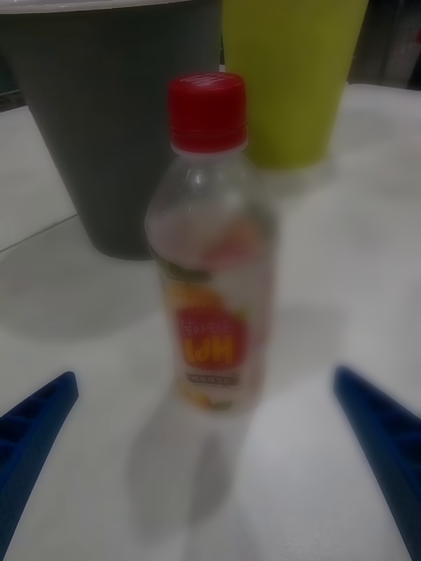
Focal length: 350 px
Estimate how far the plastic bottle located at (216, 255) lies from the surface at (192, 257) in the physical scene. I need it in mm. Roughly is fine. 11
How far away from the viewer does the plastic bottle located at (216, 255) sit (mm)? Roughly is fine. 153
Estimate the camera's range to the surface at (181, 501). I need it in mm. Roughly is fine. 213
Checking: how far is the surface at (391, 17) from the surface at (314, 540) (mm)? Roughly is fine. 3387
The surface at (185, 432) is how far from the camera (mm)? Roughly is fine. 244
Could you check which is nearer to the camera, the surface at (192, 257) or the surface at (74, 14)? surface at (192, 257)
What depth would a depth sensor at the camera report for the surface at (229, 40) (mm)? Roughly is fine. 462
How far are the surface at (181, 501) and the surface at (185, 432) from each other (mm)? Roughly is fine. 43
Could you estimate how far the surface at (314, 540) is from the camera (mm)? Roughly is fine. 195
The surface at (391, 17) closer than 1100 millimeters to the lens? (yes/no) no
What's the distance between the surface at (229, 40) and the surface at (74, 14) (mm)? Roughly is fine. 310
